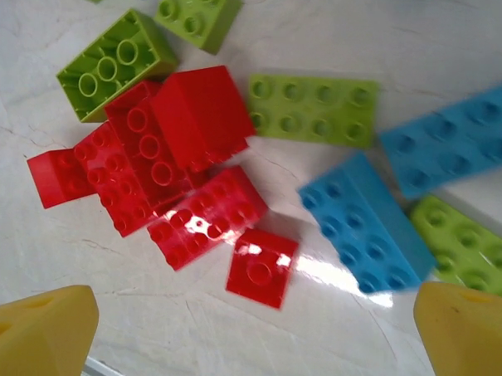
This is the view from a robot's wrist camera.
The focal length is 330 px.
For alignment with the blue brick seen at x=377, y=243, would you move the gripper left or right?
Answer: Right.
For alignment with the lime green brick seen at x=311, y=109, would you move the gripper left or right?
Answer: Right.
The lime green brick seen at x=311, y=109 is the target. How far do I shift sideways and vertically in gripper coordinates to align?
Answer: 1.1 inches right and 1.3 inches up.
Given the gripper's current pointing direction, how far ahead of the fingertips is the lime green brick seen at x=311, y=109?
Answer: 3.5 inches.
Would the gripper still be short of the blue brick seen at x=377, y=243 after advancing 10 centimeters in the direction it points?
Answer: Nope.
